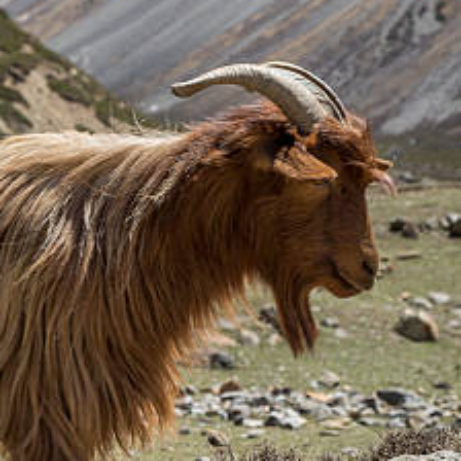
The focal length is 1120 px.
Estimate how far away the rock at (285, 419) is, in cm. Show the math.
Edges: (266, 417), (306, 422)
True size ≈ 38.2 cm
Size in the image = √((306 - 266)² + (422 - 417)²) = 40 px
Distance = focal length · true size / size in the image = 1120 · 38.2 / 40 = 1069.6 cm
